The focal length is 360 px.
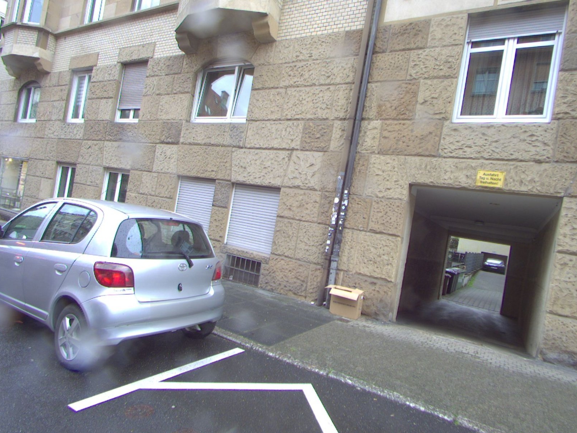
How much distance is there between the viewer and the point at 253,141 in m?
8.11

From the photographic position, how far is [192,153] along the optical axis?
913cm

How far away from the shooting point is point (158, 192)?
9.67 meters

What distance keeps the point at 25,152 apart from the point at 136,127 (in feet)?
22.6

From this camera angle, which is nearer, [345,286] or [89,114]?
[345,286]

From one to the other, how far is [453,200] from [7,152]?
17017 mm

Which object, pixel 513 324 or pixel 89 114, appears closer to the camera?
pixel 513 324

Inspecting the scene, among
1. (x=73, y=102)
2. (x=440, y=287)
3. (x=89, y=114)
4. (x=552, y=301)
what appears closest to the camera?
(x=552, y=301)

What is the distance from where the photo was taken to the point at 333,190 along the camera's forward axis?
6.91m

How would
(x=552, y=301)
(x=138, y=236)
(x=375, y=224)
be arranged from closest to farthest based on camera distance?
(x=138, y=236) < (x=552, y=301) < (x=375, y=224)

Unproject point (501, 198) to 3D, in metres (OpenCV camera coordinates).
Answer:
(3.72, -0.30, 6.10)

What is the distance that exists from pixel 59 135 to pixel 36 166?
178 centimetres

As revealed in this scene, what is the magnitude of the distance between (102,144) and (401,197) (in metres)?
9.51

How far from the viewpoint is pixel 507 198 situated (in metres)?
6.00

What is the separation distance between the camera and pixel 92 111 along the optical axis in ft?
38.9

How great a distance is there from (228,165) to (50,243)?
195 inches

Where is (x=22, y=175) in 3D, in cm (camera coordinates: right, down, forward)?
(-1117, -166, 1543)

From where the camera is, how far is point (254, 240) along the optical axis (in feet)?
26.1

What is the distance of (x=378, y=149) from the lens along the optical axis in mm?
6539

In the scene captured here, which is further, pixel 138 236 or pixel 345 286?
pixel 345 286

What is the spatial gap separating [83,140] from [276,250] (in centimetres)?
851

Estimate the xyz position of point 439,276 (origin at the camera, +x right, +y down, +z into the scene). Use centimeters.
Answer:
(584, 223, 1354)

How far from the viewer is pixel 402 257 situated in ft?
20.9
